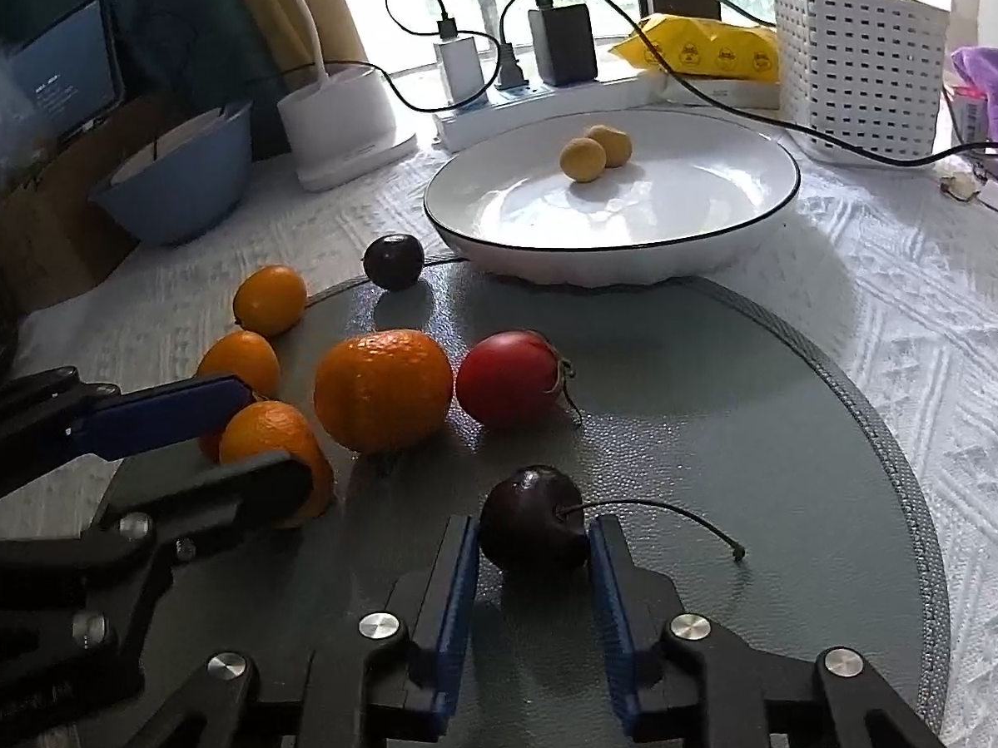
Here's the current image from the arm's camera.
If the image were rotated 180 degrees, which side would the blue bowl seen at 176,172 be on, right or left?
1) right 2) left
1) right
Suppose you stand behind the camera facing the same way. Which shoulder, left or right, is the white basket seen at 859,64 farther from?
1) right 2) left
2) left
